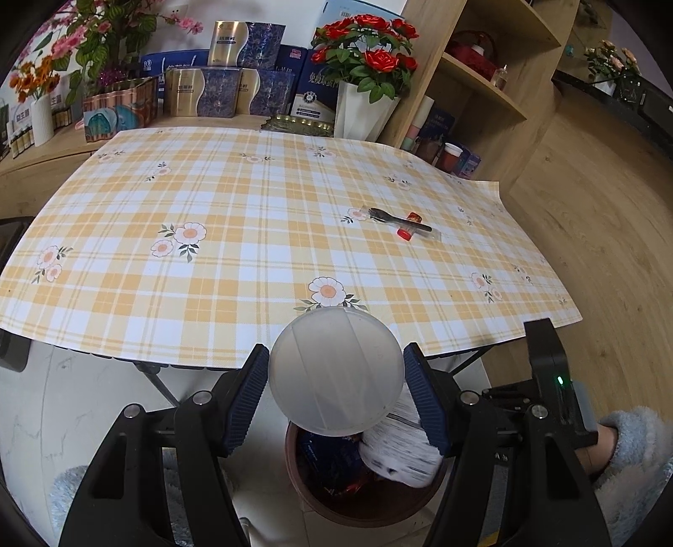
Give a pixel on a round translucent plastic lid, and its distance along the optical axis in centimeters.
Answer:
(336,370), 11.3 centimeters

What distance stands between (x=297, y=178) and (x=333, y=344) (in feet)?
1.173

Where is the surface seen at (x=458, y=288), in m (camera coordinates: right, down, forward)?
(0.181, 0.013, 0.348)

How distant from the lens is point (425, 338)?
26.9cm

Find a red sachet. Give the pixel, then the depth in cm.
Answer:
(405, 235), 38.2 cm

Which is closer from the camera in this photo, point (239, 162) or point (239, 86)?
point (239, 162)

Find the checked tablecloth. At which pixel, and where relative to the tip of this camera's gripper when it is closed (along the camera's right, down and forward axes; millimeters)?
(252, 219), offset (-103, -111, 180)

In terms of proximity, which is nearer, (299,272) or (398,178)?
(299,272)

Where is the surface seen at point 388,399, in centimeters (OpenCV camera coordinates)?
(2.5, 5.5, 10.8)

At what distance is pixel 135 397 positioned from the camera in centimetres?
48.4

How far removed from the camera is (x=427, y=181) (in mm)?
612

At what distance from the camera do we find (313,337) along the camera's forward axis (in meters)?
0.123

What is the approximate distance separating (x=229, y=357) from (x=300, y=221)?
0.670 ft

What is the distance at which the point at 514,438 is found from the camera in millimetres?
57

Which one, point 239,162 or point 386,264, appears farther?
point 239,162

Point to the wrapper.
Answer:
(399,455)

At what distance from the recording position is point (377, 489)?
36.5 cm

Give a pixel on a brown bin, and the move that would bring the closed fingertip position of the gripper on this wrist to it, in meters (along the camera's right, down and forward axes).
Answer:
(366,501), offset (0.057, 0.362, 0.206)

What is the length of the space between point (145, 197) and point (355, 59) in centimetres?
55.0

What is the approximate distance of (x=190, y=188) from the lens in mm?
318

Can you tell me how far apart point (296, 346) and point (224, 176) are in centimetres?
34.4

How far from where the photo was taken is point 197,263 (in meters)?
0.242
